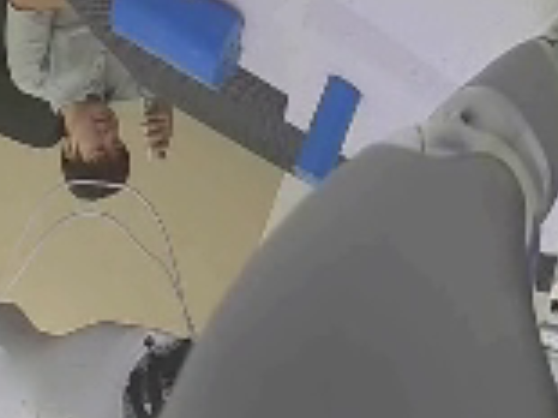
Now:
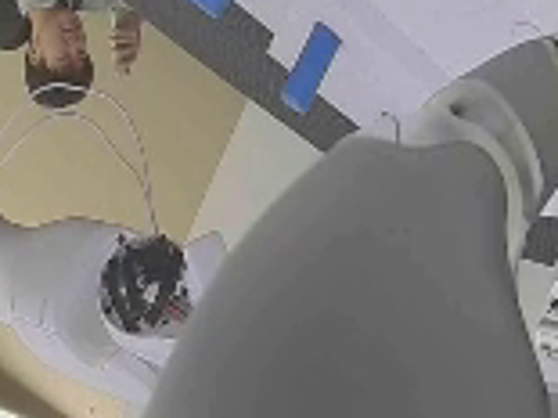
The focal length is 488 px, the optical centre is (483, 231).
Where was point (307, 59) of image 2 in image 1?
[324, 118]
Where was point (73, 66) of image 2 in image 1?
[109, 157]
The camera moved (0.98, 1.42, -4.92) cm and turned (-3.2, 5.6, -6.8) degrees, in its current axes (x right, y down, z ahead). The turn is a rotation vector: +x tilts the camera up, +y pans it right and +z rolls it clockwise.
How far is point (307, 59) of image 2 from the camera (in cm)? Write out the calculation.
Match in image 1: (324, 118)
Lens distortion: too large to triangulate
Estimated depth ≈ 22.7 cm
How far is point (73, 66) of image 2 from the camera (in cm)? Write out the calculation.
Match in image 1: (109, 157)
Lens distortion: too large to triangulate
Estimated depth ≈ 119.5 cm
